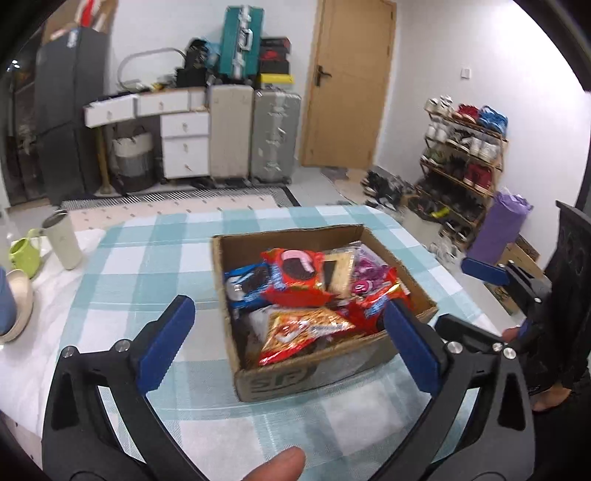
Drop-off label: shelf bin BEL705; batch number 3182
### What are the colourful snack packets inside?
An open cardboard box

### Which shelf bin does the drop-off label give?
The label gives shelf bin BEL705.

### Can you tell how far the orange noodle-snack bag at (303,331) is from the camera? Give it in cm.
19.1

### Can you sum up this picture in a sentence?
A black gripper with blue pads reaches towards an open carton of wrapped snacks on a checked tablecloth, in a room with luggage, a desk and a shoe rack.

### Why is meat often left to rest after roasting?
Resting helps the meat keep more of its juices when it is cut.

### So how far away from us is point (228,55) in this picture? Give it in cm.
137.4

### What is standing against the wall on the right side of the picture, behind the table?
It is a rack with several shelves of shoes.

